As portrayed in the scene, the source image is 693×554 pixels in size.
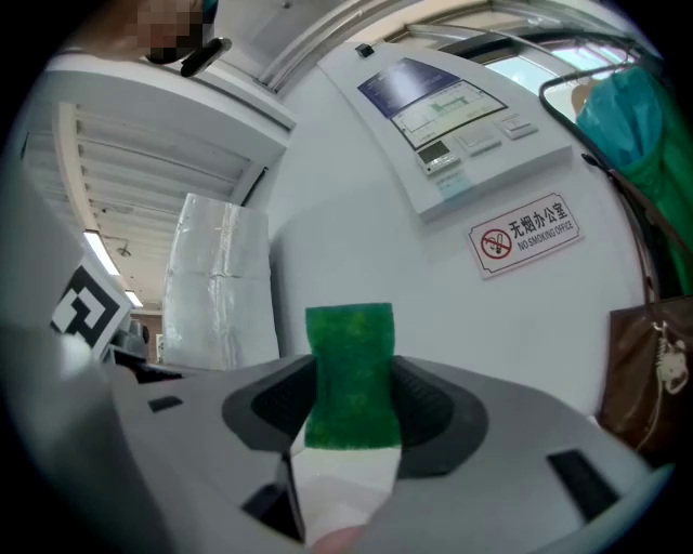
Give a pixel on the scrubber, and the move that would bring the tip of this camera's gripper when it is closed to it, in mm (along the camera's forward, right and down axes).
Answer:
(350, 372), offset (-6, 6, 12)

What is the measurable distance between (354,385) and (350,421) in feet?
0.08

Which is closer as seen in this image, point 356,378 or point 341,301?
point 356,378

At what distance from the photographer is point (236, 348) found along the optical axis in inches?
16.54

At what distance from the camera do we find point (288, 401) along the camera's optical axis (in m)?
0.07

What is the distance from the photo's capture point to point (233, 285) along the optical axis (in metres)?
0.48

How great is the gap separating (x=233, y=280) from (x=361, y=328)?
1.846 ft

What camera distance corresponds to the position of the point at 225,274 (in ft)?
1.56

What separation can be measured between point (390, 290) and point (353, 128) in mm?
717

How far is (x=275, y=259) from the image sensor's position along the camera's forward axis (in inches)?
30.33

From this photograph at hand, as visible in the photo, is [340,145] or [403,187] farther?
[340,145]

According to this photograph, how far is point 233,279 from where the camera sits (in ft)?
1.61

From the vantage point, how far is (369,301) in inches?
17.17

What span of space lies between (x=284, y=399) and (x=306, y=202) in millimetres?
746

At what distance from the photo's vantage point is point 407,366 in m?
0.09

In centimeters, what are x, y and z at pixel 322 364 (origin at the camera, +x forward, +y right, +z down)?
(10.3, -2.1, 6.0)

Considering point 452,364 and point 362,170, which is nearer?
point 452,364

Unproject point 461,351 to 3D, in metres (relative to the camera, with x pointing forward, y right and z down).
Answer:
(0.288, 0.230, 0.157)
